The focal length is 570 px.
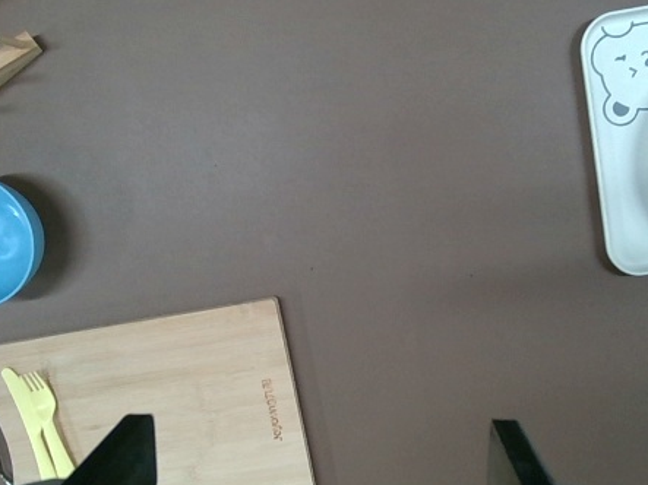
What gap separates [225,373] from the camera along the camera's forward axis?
609 millimetres

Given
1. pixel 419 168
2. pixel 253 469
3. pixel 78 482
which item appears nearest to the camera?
pixel 78 482

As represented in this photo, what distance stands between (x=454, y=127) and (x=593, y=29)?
0.167 metres

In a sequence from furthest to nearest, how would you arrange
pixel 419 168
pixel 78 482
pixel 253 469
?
pixel 253 469 > pixel 419 168 > pixel 78 482

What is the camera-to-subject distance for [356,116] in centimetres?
57.9

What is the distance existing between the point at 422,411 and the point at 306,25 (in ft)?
1.390

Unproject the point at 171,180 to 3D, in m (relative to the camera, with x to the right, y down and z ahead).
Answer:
(-0.159, -0.065, 0.604)

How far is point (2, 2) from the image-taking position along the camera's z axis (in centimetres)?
59.6

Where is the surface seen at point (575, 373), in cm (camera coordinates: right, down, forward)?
(26.9, 14.0, 59.1)

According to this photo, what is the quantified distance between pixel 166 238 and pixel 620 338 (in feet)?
1.621

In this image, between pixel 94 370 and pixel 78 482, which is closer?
pixel 78 482

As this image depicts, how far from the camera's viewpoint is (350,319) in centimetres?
60.6

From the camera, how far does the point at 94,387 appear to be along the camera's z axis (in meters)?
0.624

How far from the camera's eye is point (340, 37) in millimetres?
571

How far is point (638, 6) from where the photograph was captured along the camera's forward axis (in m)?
0.541

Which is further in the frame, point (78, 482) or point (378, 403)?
point (378, 403)

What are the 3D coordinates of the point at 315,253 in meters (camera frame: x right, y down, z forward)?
(-0.008, 0.011, 0.601)

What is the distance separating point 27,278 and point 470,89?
48.3 cm

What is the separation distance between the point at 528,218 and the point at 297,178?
24.4 cm

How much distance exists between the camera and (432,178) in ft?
1.905

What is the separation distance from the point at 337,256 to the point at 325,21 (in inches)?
9.47

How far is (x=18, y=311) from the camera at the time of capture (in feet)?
2.085
